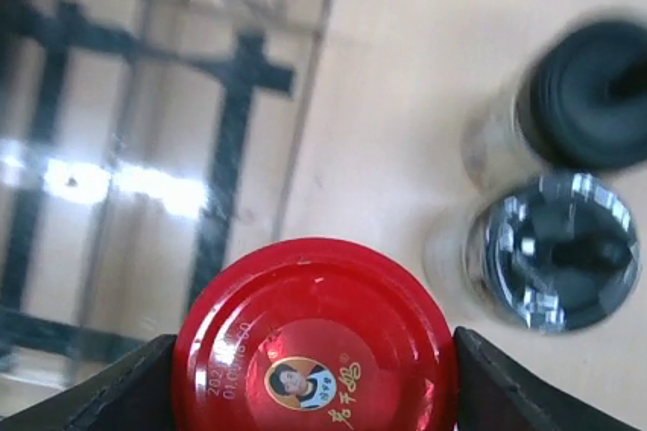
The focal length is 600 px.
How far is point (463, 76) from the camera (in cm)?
33.3
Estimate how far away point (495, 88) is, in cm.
33.4
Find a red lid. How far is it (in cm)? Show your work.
Pixel: (316, 371)
Opposite edges: (173, 383), (456, 383)
Size in the image = 456 - 173 = 283 px
Actual size ≈ 6.3 cm
Distance from the camera = focal length · actual size / size in the image = 600 · 6.3 / 283 = 13.4 cm
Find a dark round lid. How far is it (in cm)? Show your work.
Pixel: (606, 97)
Opposite edges: (598, 171), (613, 20)
Size in the image = √((613 - 598)² + (171 - 20)²) = 152 px
Actual size ≈ 5.8 cm
Distance from the camera = focal length · actual size / size in the image = 600 · 5.8 / 152 = 22.9 cm
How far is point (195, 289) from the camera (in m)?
0.32
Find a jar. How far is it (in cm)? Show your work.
Pixel: (542, 257)
Opposite edges: (508, 193), (563, 332)
Size in the image = √((563 - 508)² + (332 - 193)²) = 149 px
Actual size ≈ 5.5 cm
Distance from the camera = focal length · actual size / size in the image = 600 · 5.5 / 149 = 22.1 cm
